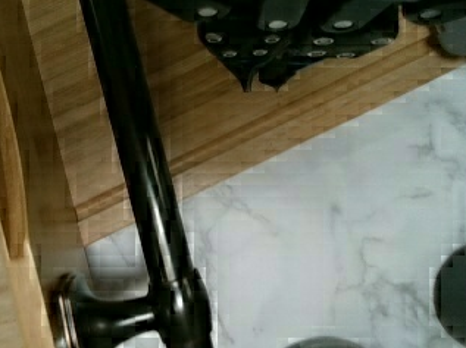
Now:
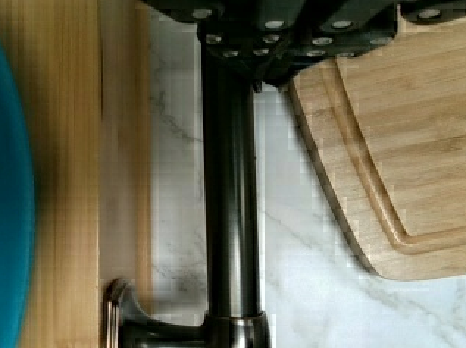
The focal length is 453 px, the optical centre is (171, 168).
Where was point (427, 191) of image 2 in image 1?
out of view
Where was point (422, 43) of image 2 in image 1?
out of view
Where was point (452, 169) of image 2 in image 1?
out of view
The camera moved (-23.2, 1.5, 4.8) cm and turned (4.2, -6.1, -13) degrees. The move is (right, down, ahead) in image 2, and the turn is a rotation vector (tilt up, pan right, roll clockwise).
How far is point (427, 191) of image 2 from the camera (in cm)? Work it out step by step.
Same point in image 1: out of view, so can't triangulate
Depth by eye ≈ 23.2 cm
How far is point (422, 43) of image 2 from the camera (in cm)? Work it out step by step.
Same point in image 1: out of view, so can't triangulate
Depth by eye ≈ 23.5 cm
